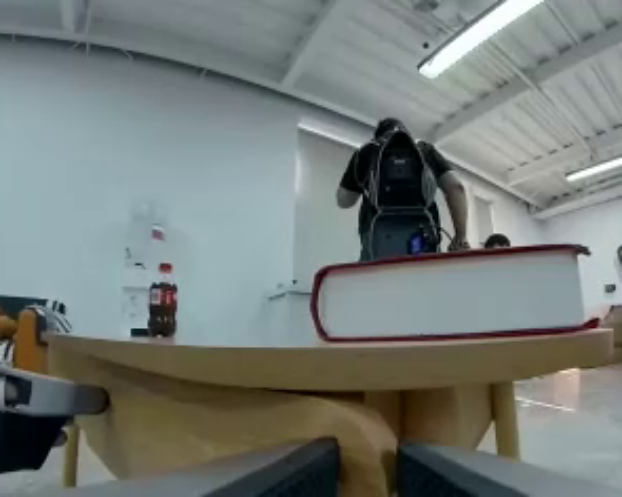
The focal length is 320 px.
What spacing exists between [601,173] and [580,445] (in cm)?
505.0

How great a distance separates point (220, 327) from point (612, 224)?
18.568ft

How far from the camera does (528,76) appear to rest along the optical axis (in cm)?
254.7

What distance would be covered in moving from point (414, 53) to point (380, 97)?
68.7 cm

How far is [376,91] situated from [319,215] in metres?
1.511

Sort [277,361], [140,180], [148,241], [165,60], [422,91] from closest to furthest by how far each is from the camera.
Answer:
[277,361] → [148,241] → [140,180] → [165,60] → [422,91]

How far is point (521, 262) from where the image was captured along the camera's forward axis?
152 mm

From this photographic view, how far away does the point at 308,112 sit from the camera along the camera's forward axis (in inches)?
128.62

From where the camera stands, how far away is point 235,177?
273.3cm

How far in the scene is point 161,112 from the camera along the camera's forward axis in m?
2.595

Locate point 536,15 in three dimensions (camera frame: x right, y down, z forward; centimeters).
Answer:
(176.4, -204.8, 197.8)

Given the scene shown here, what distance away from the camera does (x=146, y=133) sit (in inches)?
98.53

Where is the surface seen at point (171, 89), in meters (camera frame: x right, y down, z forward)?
(-1.246, -1.398, 2.679)

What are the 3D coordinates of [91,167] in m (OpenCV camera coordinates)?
(-1.669, -0.634, 2.264)

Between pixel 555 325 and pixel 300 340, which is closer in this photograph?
pixel 555 325

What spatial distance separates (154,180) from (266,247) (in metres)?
1.030

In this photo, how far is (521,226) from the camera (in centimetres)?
470.4

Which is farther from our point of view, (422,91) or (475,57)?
(422,91)

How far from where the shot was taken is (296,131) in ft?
10.284

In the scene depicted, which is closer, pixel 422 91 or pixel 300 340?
pixel 300 340

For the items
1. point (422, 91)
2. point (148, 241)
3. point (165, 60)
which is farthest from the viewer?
point (422, 91)

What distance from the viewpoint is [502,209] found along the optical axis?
4.610m

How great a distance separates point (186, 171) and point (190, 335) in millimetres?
1283
